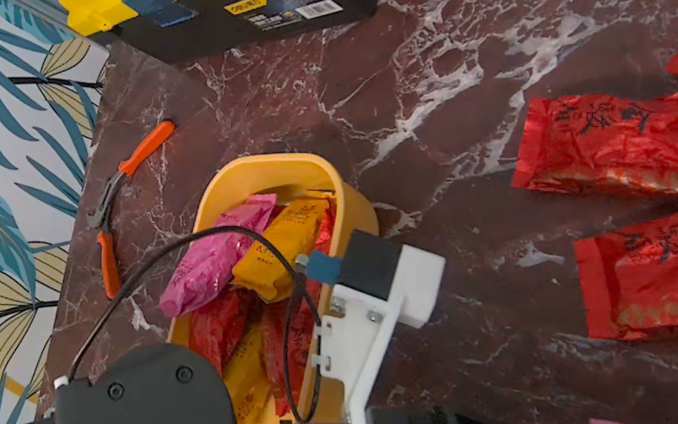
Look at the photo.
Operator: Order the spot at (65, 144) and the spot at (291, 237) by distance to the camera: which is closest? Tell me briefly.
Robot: The spot at (291, 237).
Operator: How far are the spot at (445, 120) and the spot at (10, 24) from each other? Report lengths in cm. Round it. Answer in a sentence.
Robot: That's roughly 73 centimeters.
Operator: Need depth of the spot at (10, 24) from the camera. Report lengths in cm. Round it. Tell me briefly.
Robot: Somewhere near 82 centimeters.
